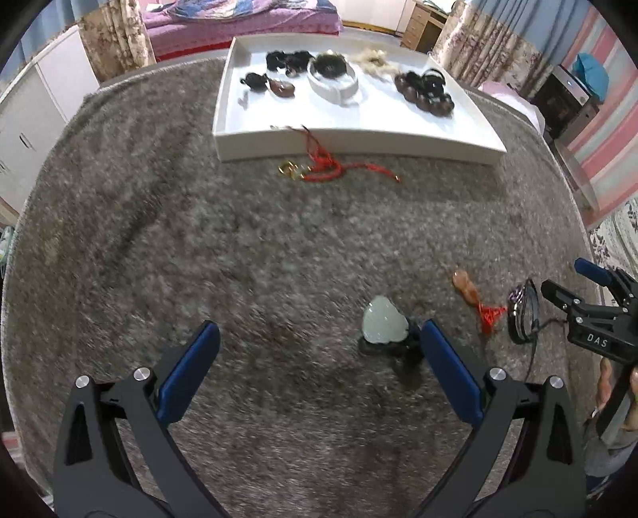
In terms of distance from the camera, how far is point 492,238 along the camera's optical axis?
0.207 metres

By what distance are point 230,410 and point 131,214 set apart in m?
0.164

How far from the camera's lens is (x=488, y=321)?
16.4cm

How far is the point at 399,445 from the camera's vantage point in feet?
0.433

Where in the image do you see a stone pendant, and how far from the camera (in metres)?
(383, 321), 0.159 metres

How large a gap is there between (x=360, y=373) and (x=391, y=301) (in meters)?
0.056

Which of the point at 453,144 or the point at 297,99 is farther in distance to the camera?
the point at 297,99

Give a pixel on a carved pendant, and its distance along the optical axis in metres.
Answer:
(467,289), 0.179 metres

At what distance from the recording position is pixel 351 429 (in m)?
0.135

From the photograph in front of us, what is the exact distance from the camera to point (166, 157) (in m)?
0.187

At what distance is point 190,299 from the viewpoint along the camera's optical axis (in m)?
0.151

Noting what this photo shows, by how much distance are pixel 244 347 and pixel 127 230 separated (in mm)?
130

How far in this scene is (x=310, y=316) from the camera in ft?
0.524

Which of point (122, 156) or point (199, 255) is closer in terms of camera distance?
point (199, 255)

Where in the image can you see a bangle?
(331,85)

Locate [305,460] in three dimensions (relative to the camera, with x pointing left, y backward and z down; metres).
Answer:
(0.009, -0.123, 0.138)

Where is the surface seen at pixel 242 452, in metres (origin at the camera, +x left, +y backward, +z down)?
(0.050, -0.119, 0.132)

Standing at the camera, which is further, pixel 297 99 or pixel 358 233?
pixel 297 99

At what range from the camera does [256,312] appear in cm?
15.5

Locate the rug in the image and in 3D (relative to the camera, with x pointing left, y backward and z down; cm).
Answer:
[199,247], at (8.6, -16.5, -0.6)

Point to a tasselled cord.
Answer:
(331, 167)

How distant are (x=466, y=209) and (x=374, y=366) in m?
0.177

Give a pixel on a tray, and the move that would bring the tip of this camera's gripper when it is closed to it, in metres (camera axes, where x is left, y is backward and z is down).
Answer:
(355, 142), offset (-0.033, -0.068, -0.134)
